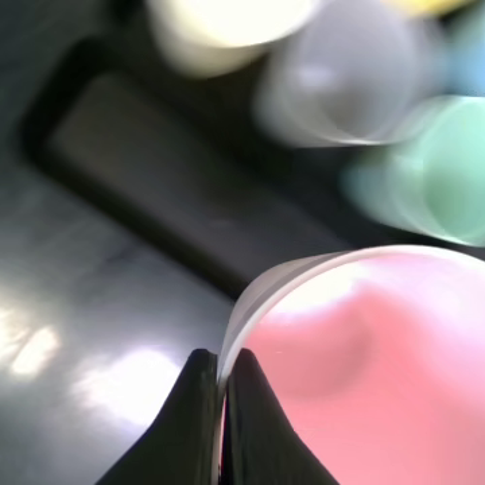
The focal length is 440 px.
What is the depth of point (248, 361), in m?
0.09
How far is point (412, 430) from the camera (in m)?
0.13
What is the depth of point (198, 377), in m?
0.09
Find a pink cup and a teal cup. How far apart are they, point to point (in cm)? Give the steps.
Pink cup: at (421, 359), depth ≈ 13.2 cm
Teal cup: at (451, 186), depth ≈ 26.7 cm
Offset across the image ≈ 11.2 cm
Depth offset = 26.7 - 13.2 = 13.5 cm
Total distance = sqrt(offset across the image^2 + depth offset^2) = sqrt(11.2^2 + 13.5^2) = 17.5 cm
